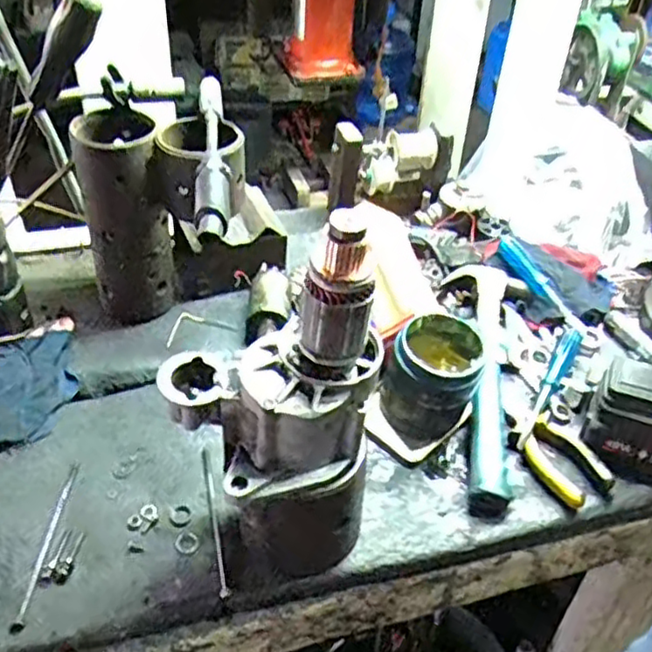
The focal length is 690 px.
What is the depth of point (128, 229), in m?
0.738
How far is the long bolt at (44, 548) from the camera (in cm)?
61.5
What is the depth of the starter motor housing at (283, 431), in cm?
57.9
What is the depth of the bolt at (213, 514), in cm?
64.6
